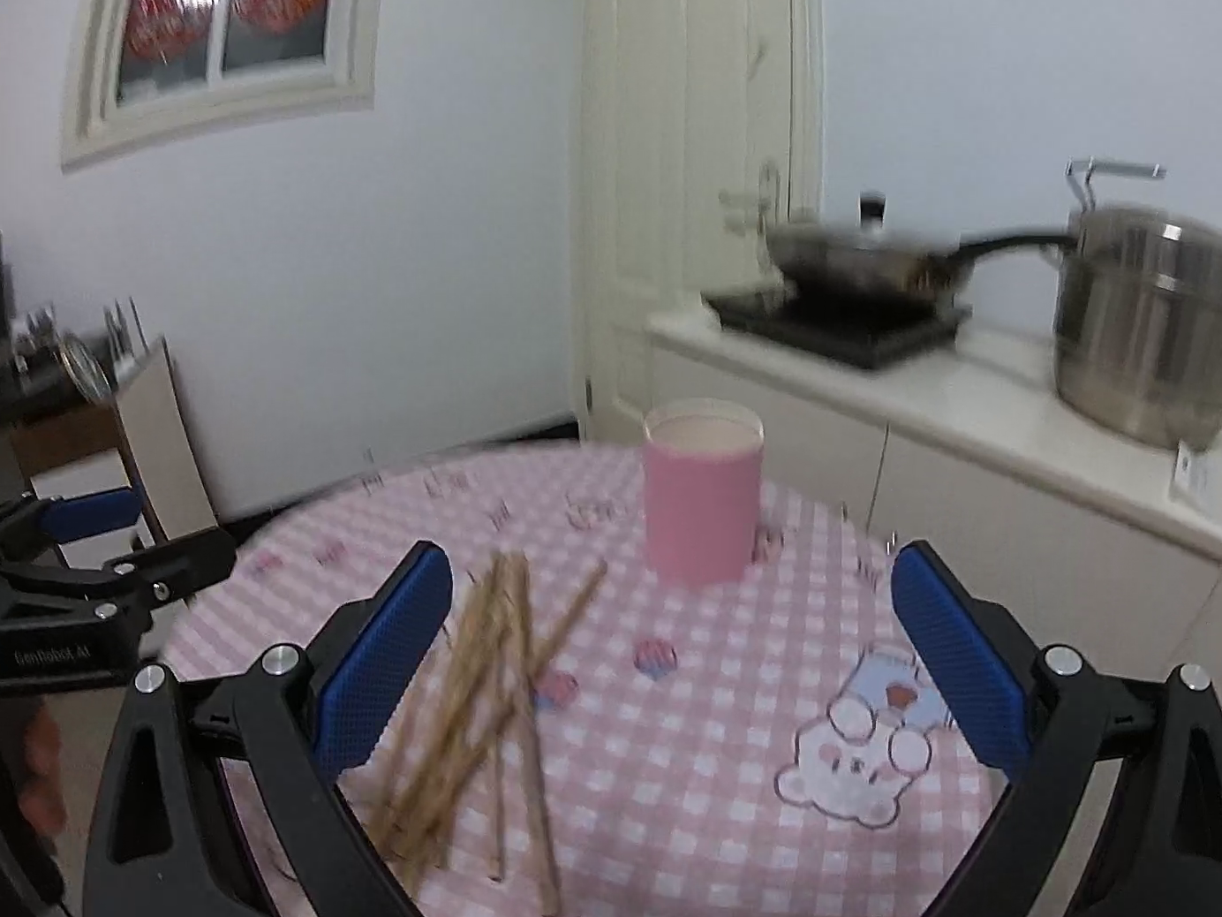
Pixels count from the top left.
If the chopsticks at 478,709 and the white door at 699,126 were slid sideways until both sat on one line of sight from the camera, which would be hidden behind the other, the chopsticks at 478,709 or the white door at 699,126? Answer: The white door
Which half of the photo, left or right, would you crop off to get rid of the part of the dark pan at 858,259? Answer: Right
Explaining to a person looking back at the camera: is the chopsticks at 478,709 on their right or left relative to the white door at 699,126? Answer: Right
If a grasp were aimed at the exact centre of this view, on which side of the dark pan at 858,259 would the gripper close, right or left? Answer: Left
